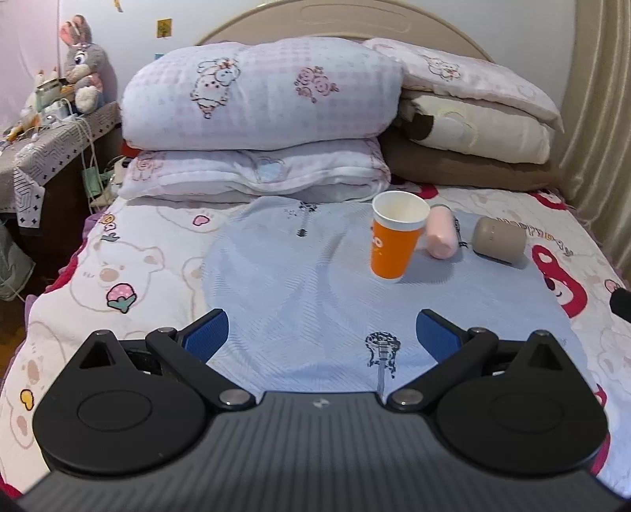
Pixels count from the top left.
So how far away from us is the spot at pixel [301, 76] in this picture? Reply in plain English.

Seen from the camera, the spot at pixel [301, 76] lies at a depth of 50.8 cm.

What is the distance between the spot at pixel [356, 231] and the spot at pixel [308, 466], measured point to point? Reply in plain English.

The actual distance between the spot at pixel [356, 231] and the spot at pixel [308, 466] is close to 54.9 cm.

Where along the depth axis is the spot at pixel [308, 466], counting from the camera? Reply in plain English.

As far as I can tell, the spot at pixel [308, 466] is 4.1 cm from the camera.

